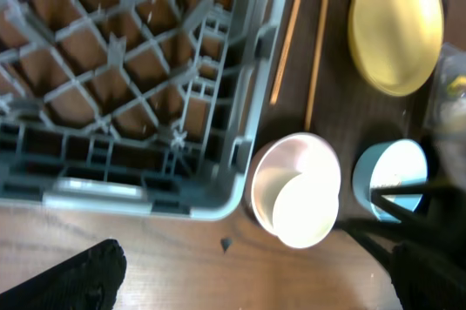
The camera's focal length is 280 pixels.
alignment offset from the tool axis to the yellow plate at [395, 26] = Right: 205 mm, up: 63 mm.
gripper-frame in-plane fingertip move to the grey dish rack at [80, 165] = Left: 157 mm, down: 47 mm.
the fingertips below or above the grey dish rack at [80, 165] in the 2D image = Below.
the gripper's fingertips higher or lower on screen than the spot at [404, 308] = Higher.
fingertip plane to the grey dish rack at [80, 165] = 154 mm.
